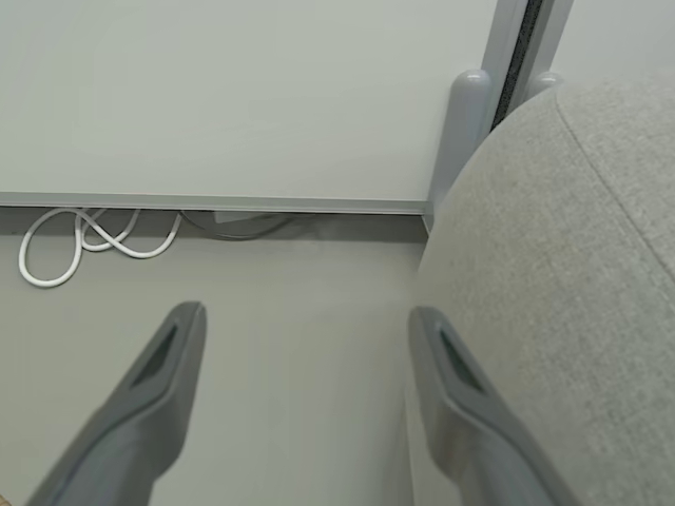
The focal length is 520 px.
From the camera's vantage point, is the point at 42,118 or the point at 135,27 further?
the point at 42,118

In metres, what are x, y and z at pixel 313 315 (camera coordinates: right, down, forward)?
(-0.029, 0.073, 0.598)

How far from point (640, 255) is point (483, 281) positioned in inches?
3.07

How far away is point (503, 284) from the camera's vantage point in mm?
228

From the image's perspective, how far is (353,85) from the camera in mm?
554

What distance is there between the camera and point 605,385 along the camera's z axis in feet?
0.52

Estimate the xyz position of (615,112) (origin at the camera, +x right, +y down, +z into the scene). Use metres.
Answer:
(0.127, -0.064, 0.246)

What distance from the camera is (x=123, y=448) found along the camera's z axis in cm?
6.9

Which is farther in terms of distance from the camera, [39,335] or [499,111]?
[499,111]

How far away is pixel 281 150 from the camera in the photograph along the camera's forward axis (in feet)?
1.95

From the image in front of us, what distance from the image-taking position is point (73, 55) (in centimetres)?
51.5

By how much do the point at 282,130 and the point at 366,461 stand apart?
1.176ft

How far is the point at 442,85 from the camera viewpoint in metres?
0.56

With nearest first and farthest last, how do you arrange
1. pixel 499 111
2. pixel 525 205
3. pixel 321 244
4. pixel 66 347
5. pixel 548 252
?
1. pixel 548 252
2. pixel 525 205
3. pixel 66 347
4. pixel 499 111
5. pixel 321 244

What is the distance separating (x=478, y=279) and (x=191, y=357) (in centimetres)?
18.8

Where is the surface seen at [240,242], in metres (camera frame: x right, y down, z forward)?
(-0.130, -0.013, 0.689)

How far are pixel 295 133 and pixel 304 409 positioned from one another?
11.82 inches

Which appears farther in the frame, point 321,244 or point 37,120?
point 321,244

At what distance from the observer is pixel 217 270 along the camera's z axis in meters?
0.65

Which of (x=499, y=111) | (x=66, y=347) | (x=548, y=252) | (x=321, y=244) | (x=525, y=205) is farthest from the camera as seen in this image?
(x=321, y=244)

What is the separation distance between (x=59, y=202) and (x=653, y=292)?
2.094ft

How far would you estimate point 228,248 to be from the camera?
0.68 m

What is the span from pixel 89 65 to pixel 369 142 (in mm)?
304
